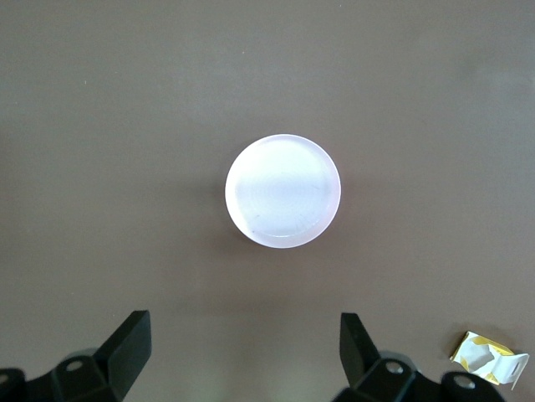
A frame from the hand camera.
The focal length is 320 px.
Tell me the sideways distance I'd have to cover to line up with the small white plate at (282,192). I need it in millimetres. right: 36 mm
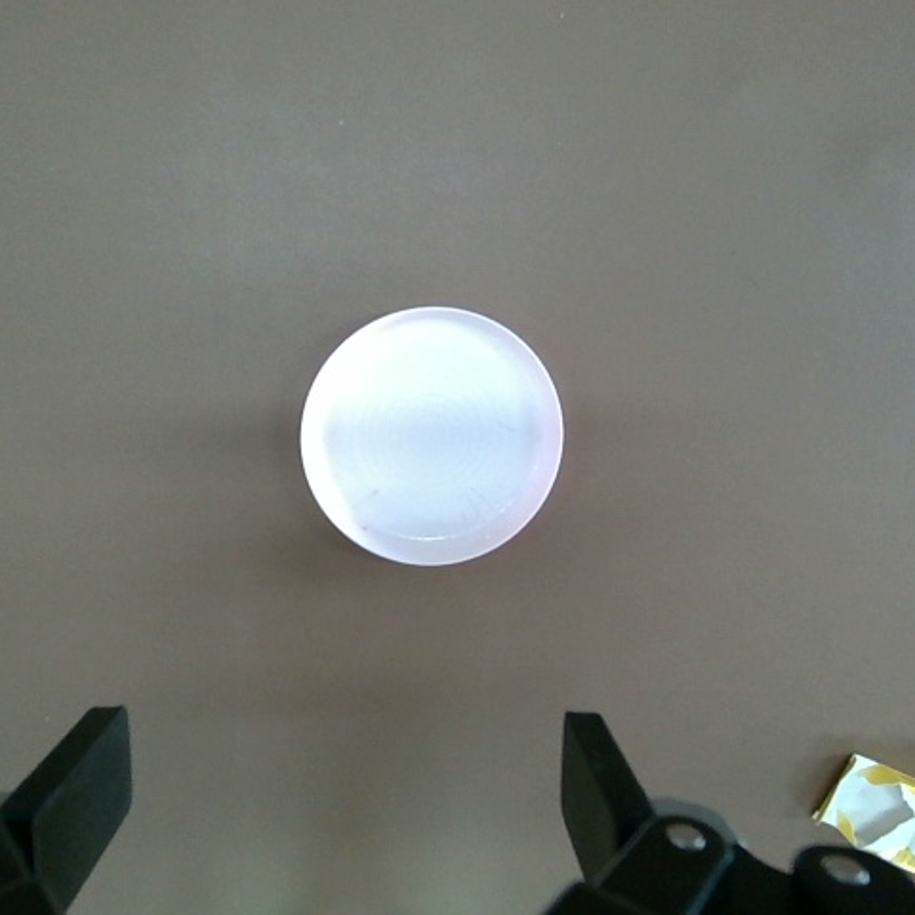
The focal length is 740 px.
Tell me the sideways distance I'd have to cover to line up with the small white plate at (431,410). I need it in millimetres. right: 36 mm
